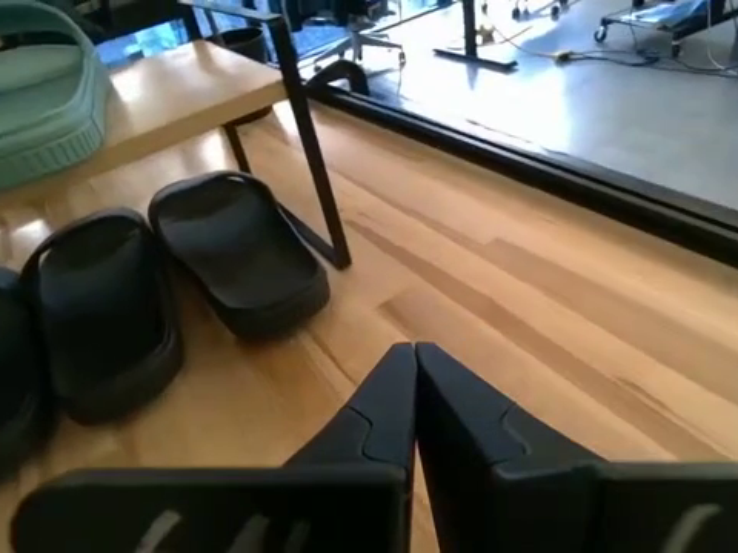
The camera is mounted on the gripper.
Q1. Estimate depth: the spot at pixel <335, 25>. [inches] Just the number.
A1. 138.8

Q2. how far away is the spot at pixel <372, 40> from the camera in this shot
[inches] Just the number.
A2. 141.9

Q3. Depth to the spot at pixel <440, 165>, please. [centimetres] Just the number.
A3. 48.4

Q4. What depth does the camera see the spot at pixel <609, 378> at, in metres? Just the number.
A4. 0.263

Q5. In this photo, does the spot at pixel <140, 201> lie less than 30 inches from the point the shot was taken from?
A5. Yes

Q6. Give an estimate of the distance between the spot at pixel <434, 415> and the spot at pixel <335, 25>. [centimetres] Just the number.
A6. 389.9

